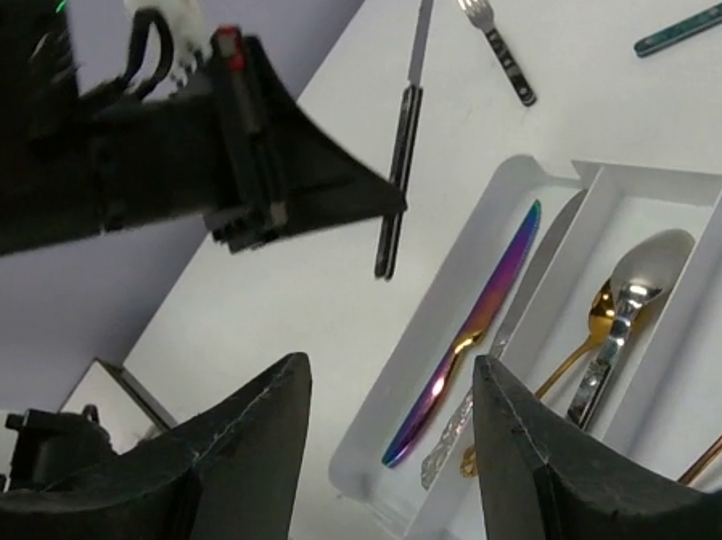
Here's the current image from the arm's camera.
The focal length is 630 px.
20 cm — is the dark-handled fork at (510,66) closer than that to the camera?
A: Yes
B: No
B
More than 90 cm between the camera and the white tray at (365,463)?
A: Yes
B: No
B
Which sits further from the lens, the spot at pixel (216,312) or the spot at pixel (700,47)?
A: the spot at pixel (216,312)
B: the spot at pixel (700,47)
A
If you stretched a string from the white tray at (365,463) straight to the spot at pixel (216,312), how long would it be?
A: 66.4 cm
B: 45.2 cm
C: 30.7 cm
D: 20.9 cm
C
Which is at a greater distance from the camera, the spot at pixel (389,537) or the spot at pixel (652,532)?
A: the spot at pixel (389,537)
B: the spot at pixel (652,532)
A
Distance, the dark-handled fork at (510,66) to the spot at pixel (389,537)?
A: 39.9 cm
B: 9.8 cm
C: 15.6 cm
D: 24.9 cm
A
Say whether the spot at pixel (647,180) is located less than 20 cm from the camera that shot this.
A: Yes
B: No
B
